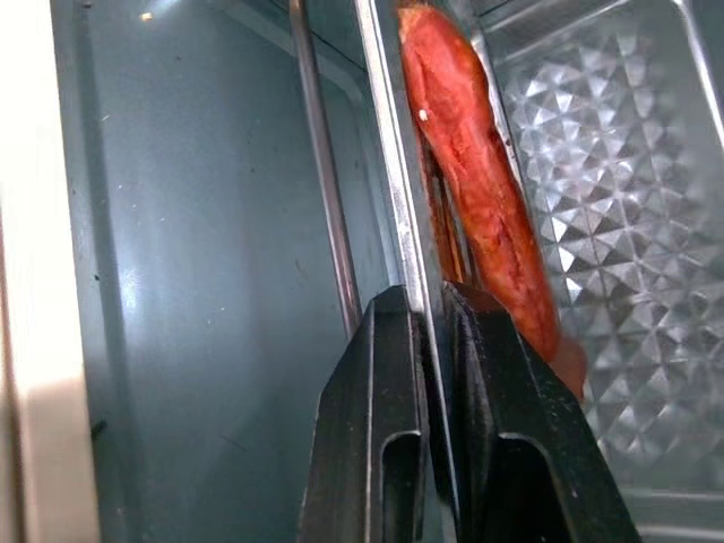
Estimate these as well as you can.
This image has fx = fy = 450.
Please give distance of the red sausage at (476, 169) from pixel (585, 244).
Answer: 4.2 in
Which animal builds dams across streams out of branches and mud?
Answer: Beavers build dams out of branches and mud.
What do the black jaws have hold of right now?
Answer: They are gripping the thin edge of a shiny metal piece.
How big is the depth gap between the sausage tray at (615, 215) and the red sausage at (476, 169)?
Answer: 3.2 in
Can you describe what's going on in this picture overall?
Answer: A black two-jawed gripper reaches into what looks like a small oven and pinches a thin metal edge. A reddish sausage lies just beyond that edge, near a textured shiny metal panel. On the left are a smooth blue-grey surface with a few specks and a pale bar, with a thin metal rod closer to the middle.
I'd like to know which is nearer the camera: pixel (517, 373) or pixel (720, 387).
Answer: pixel (517, 373)
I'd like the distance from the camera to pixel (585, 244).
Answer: 7.3 in
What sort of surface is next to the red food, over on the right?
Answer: A shiny metal panel with a raised diamond pattern
